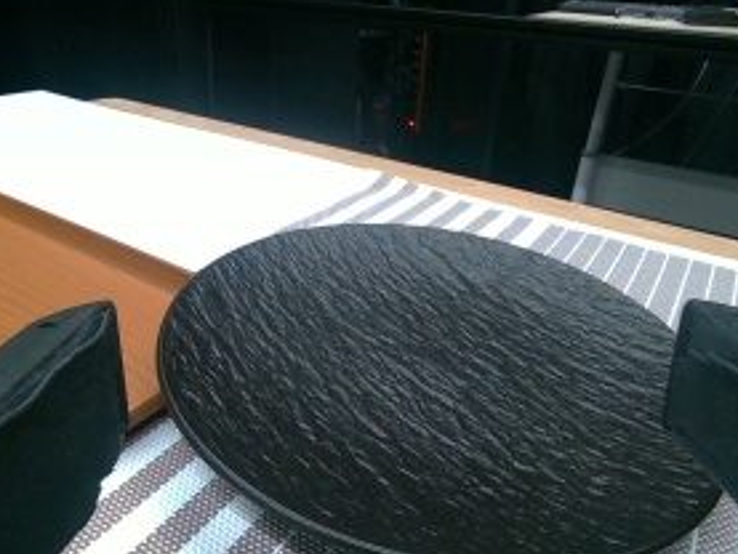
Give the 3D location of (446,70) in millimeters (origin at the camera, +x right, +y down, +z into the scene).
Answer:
(246, -663, 1880)

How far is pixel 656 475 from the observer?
185 mm

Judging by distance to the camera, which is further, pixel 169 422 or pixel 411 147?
pixel 411 147

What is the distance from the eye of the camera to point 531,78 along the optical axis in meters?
1.706

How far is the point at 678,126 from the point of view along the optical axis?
163.9 centimetres

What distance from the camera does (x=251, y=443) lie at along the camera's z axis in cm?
17.4

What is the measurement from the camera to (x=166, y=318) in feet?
0.711

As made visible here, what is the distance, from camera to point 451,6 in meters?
1.465

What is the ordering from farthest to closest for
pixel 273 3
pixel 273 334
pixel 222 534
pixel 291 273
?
pixel 273 3 → pixel 291 273 → pixel 273 334 → pixel 222 534

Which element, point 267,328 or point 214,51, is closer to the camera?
point 267,328

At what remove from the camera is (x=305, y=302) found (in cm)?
26.0

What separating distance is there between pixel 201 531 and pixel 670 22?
4.453 ft

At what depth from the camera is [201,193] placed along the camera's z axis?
0.426 meters

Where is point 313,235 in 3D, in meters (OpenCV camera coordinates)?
(-0.029, -0.021, 0.300)

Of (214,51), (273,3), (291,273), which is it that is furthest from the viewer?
(214,51)

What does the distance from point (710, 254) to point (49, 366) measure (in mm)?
439

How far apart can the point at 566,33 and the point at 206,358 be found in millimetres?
1118

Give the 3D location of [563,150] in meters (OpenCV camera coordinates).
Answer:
(0.566, -0.370, 1.726)

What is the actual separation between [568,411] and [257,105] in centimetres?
156.8

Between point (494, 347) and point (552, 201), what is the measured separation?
0.293 m

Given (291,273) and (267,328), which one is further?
(291,273)

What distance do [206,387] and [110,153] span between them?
0.379 meters

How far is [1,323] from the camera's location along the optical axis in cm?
25.5
